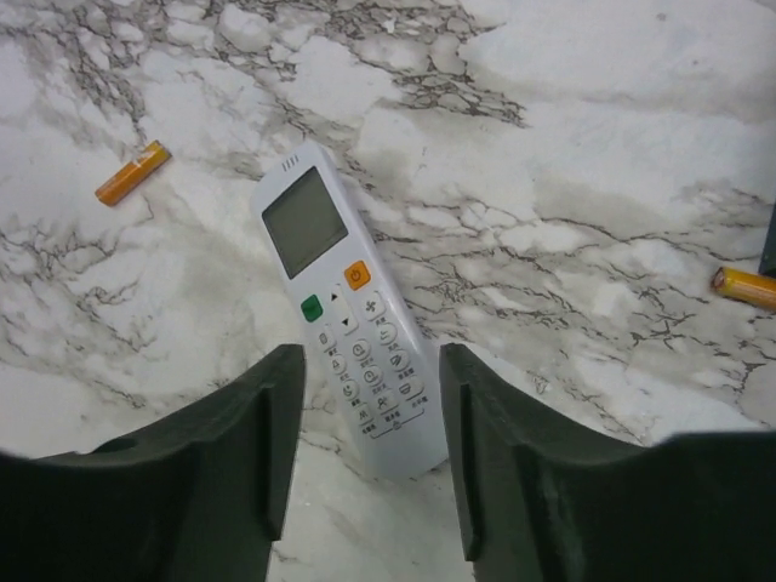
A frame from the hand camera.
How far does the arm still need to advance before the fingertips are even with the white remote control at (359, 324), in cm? 3.5
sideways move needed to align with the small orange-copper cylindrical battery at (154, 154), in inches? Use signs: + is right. -4.6
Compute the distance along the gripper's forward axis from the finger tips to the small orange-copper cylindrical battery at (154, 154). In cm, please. 13.3
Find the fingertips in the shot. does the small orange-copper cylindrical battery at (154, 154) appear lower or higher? Higher.
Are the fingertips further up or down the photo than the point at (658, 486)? Up.
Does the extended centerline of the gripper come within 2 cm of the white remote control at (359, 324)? No.
